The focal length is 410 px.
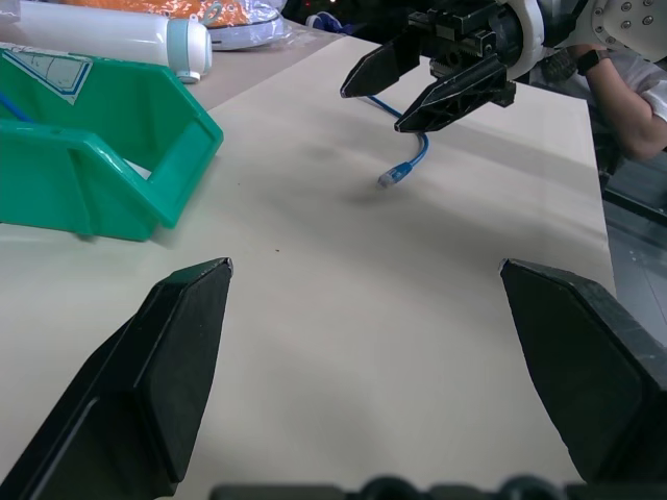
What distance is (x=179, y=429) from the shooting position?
6.9 centimetres

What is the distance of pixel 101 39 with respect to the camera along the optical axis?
35.9cm

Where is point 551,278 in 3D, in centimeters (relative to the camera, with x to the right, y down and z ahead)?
(4.4, 0.5, 8.3)

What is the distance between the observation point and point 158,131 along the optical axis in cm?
31.2

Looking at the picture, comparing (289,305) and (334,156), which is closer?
(289,305)

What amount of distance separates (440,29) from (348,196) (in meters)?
0.134

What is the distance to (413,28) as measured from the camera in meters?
0.286

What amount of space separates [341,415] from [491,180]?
27.8cm

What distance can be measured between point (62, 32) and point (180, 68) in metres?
0.098

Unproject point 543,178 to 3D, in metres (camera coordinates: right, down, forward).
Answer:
(0.205, -0.071, 0.400)

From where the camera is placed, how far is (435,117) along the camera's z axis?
0.857ft

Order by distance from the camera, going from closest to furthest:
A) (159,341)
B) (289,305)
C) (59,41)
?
(159,341), (289,305), (59,41)

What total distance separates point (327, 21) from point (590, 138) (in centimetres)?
44.0

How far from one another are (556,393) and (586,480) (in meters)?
0.015

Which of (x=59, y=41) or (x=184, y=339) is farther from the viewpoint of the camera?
(x=59, y=41)

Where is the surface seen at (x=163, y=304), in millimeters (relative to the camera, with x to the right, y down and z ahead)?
(-30, 9, 73)

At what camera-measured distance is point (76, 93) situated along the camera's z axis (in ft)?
0.971

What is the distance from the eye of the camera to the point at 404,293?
0.261 m

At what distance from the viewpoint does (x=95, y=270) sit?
240 millimetres

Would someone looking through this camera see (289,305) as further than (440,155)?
No

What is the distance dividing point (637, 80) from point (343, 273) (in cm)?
104.3

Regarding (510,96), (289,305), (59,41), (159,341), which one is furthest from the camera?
(59,41)

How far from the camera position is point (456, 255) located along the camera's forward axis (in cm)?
29.6
